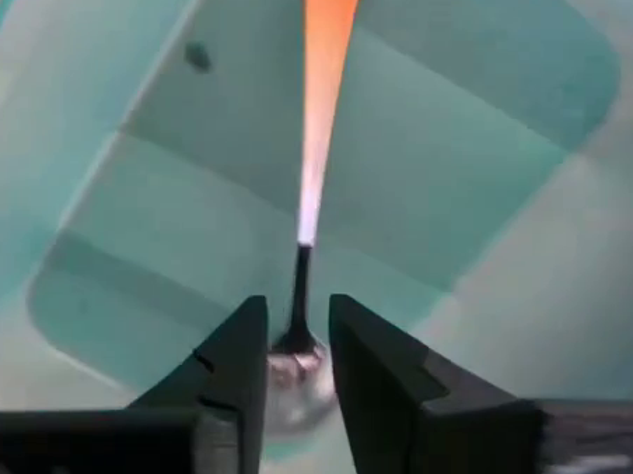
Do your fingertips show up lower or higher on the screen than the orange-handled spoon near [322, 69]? lower
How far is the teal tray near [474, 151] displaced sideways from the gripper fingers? right 5.1 centimetres
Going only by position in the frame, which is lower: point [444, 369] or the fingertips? point [444, 369]
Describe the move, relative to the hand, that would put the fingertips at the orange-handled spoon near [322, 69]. right 0.7 centimetres / up 5.5 centimetres / forward 3.4 centimetres
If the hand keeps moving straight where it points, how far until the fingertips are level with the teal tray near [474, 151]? 3.3 centimetres
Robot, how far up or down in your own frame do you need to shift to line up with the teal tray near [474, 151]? up 3.3 centimetres
